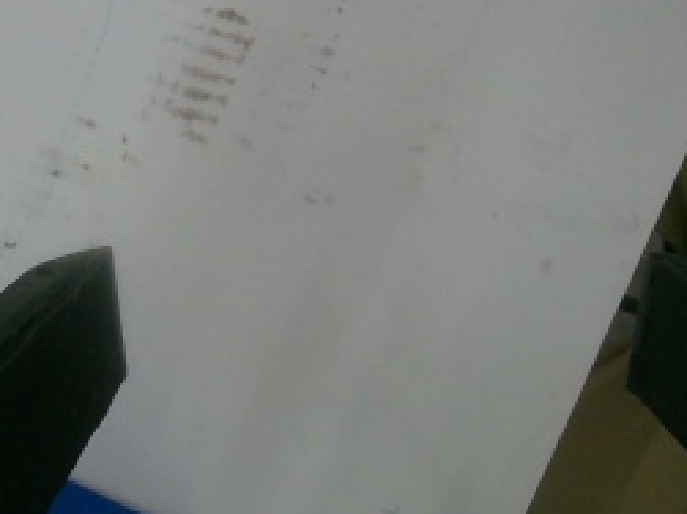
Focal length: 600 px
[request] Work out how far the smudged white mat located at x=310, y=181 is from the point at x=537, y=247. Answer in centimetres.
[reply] 11.9
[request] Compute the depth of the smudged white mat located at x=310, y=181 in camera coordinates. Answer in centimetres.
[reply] 30.6
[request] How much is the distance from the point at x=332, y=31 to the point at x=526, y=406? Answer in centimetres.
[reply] 21.5
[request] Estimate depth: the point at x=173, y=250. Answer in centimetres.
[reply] 31.0
